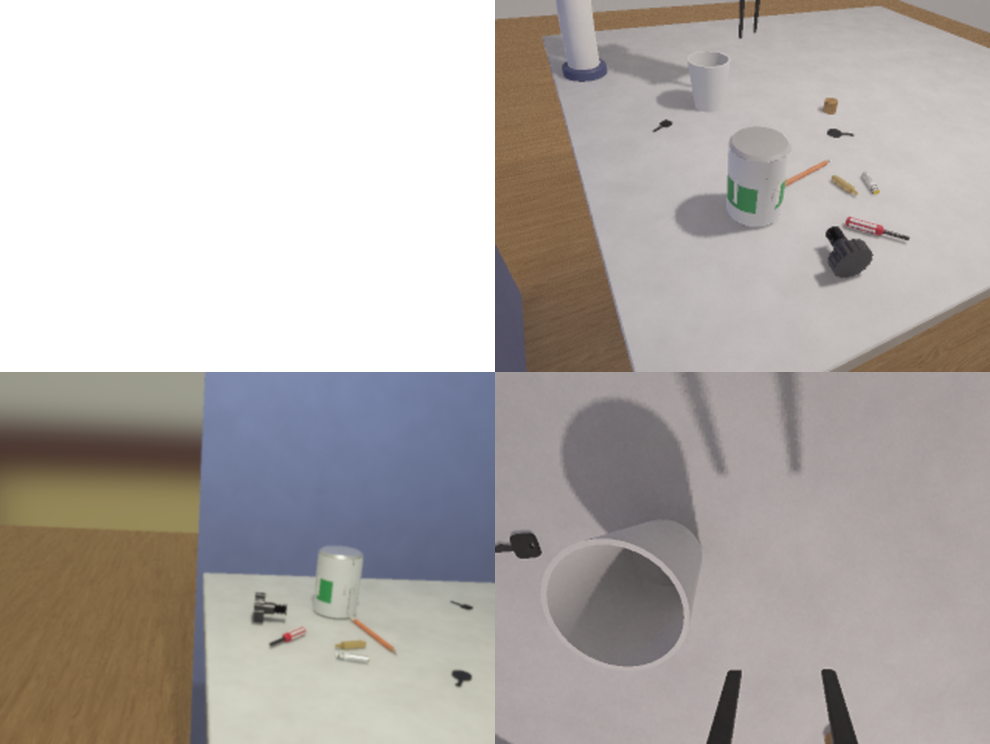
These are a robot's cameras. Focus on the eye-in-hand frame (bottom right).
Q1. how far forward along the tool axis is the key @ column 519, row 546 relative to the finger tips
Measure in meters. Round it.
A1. 0.12 meters.

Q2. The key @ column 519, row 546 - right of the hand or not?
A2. No.

